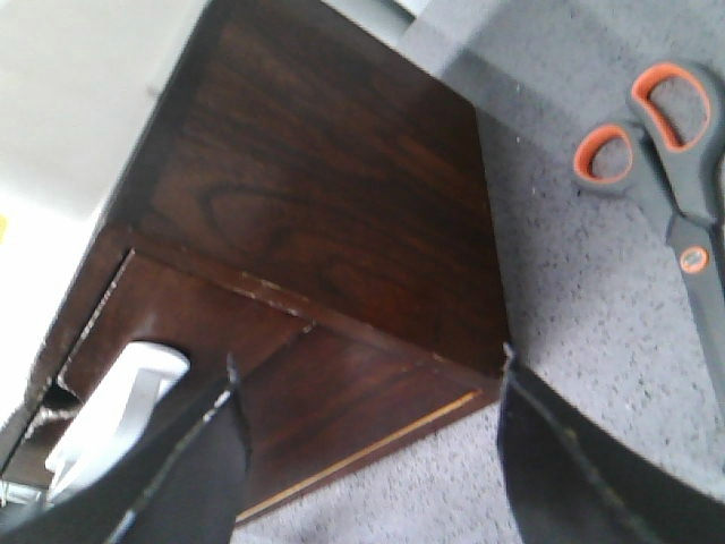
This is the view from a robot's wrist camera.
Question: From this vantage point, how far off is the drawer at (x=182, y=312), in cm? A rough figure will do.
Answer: The camera is 22cm from the drawer at (x=182, y=312).

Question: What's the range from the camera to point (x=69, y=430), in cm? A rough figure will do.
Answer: It's about 29cm away.

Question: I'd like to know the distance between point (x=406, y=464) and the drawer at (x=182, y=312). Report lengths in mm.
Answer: Around 192mm, point to point.

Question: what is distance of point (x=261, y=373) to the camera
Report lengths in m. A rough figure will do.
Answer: Depth: 0.26m.

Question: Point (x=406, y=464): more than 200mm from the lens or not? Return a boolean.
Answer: True

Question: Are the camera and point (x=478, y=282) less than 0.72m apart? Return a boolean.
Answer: True

